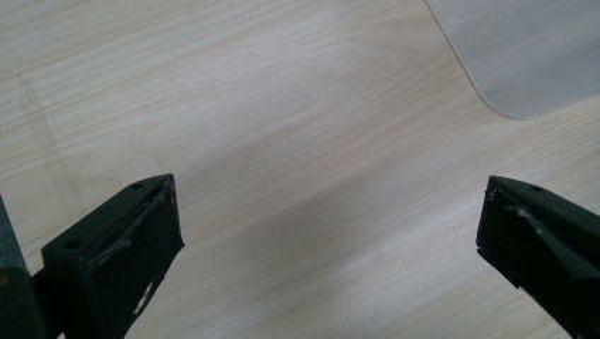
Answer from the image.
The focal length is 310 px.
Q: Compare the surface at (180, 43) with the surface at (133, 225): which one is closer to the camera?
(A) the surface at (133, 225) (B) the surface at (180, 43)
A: (A)
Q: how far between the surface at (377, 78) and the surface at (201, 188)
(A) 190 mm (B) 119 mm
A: (B)
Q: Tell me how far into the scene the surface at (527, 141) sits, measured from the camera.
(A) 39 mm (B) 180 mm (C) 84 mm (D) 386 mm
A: (B)
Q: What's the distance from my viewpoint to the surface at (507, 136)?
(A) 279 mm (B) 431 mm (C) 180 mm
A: (C)
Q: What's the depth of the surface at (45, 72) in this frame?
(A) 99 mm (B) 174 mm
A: (B)
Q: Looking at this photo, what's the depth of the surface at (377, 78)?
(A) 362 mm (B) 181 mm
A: (B)
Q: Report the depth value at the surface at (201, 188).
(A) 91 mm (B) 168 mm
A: (B)
